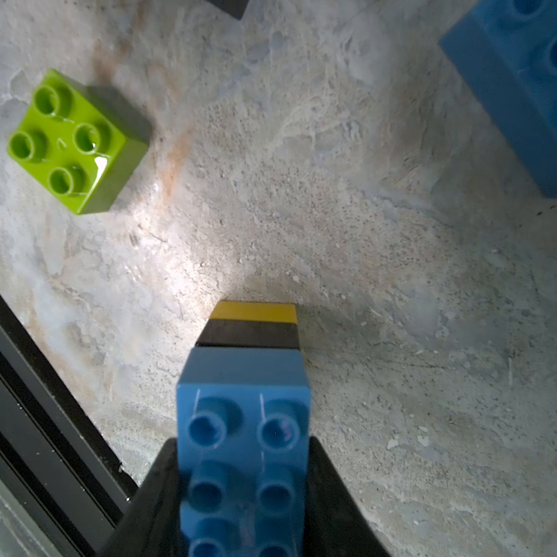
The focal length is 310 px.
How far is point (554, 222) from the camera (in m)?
0.108
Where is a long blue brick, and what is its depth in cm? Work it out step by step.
Location: (242, 389)
Endpoints: (178, 451), (307, 451)
Size in the image = 307 - 178 = 129 px
Actual size: about 3.2 cm
Distance from the camera = focal length * actual size / size in the image = 310 * 3.2 / 129 = 7.7 cm
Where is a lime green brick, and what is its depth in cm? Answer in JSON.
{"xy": [75, 145], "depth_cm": 9.8}
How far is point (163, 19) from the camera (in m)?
0.104
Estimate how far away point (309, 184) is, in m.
0.113
